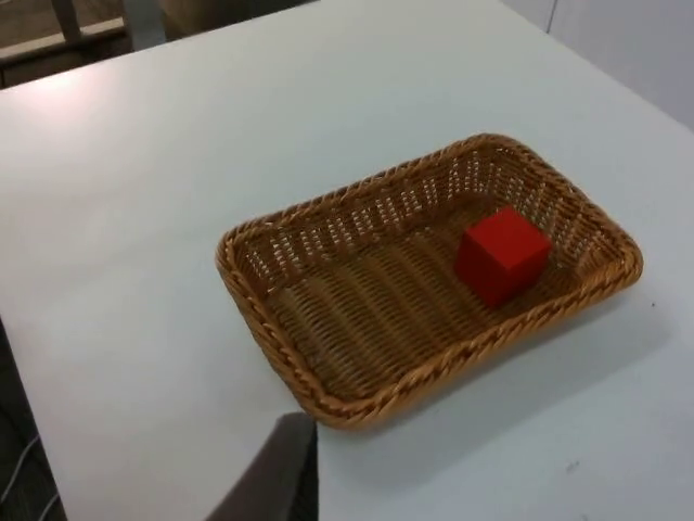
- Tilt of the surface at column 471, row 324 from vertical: 88 degrees
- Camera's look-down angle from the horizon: 48 degrees
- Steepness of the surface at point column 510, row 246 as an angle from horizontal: 1 degree
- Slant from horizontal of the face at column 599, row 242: 71 degrees
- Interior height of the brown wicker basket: 2 in
